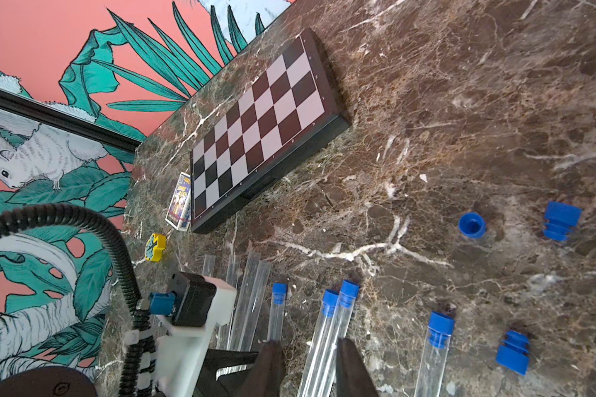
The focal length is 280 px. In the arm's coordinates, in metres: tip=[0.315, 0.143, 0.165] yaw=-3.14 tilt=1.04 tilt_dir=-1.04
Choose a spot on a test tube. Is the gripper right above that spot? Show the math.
Test tube: pixel (442, 324)
Where the gripper would land: (438, 329)
Error right in the picture ≈ 0.002 m
Error up in the picture ≈ 0.002 m
Picture right, in the arm's axes = (cos(yaw), sin(yaw)) = (cos(-3.14), sin(-3.14)) = (-1.000, -0.002)
Picture up, in the arm's axes = (-sin(yaw), cos(yaw)) = (0.002, -1.000)
Move = error right × picture right + error up × picture up = 0.002 × (-1.000, -0.002) + 0.002 × (0.002, -1.000) = (-0.002, -0.002) m
Target = tip + move = (0.315, 0.143) + (-0.002, -0.002) = (0.313, 0.141) m
Distance to move = √((-0.002)² + (-0.002)²) = 0.003 m
Lined up (within 0.02 m)? 0.003 < 0.02, so yes
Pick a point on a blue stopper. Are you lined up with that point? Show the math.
Blue stopper: pixel (563, 214)
Where the gripper would land: (438, 329)
Error right in the picture ≈ 0.082 m
Error up in the picture ≈ 0.062 m
Picture right, in the arm's axes = (cos(yaw), sin(yaw)) = (cos(-3.14), sin(-3.14)) = (-1.000, -0.002)
Picture up, in the arm's axes = (-sin(yaw), cos(yaw)) = (0.002, -1.000)
Move = error right × picture right + error up × picture up = 0.082 × (-1.000, -0.002) + 0.062 × (0.002, -1.000) = (-0.082, -0.062) m
Target = tip + move = (0.315, 0.143) + (-0.082, -0.062) = (0.233, 0.081) m
Distance to move = √((-0.082)² + (-0.062)²) = 0.103 m
Lined up (within 0.02 m)? 0.103 ≥ 0.02, so no
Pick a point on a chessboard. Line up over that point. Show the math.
Chessboard: pixel (284, 117)
Where the gripper would land: (438, 329)
Error right in the picture ≈ -0.137 m
Error up in the picture ≈ 0.211 m
Picture right, in the arm's axes = (cos(yaw), sin(yaw)) = (cos(-3.14), sin(-3.14)) = (-1.000, -0.002)
Picture up, in the arm's axes = (-sin(yaw), cos(yaw)) = (0.002, -1.000)
Move = error right × picture right + error up × picture up = -0.137 × (-1.000, -0.002) + 0.211 × (0.002, -1.000) = (0.137, -0.211) m
Target = tip + move = (0.315, 0.143) + (0.137, -0.211) = (0.452, -0.068) m
Distance to move = √(0.137² + (-0.211)²) = 0.252 m
Lined up already (within 0.02 m)? 0.252 ≥ 0.02, so no
